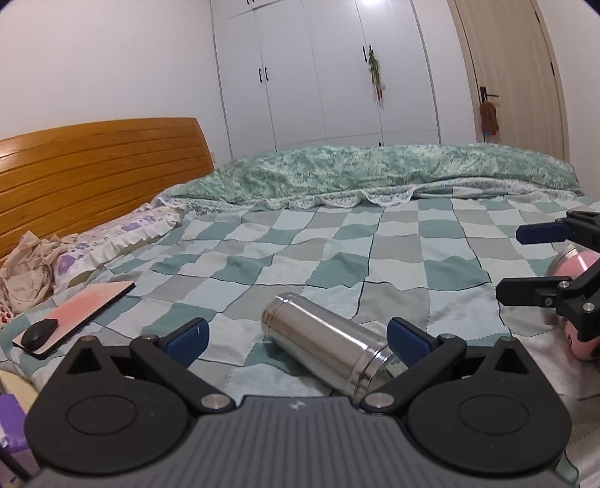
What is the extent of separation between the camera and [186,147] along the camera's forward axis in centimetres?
171.0

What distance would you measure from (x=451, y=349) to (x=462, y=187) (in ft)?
2.830

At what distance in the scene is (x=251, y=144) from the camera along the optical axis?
2.256 m

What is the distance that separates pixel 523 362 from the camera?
0.213 feet

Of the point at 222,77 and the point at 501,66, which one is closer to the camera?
the point at 501,66

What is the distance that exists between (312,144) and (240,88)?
32.50 inches

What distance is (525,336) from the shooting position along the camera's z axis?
0.224m

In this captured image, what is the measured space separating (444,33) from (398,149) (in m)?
1.507

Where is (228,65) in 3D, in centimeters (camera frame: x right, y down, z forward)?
(-62.0, -162.7, 202.9)

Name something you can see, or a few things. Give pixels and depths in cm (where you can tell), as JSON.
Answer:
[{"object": "thin tablet", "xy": [81, 315], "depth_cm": 41.5}, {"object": "pillow", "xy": [113, 244], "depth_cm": 74.1}, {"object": "black mouse", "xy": [39, 332]}, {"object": "green quilt", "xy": [375, 172], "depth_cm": 95.0}, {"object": "shiny steel cup", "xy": [323, 344], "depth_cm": 23.0}, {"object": "pink cup", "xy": [582, 347]}]

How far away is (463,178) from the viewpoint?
2.609 ft

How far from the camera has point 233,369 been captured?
0.257 metres

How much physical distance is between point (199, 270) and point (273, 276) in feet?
0.576

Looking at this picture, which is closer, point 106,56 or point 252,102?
point 106,56

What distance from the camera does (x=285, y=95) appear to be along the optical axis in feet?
6.579

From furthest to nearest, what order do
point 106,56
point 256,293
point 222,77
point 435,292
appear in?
point 222,77
point 106,56
point 256,293
point 435,292

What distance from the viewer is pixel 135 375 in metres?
0.083

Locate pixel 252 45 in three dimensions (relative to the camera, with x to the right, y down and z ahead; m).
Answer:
(-0.394, -1.744, 1.896)
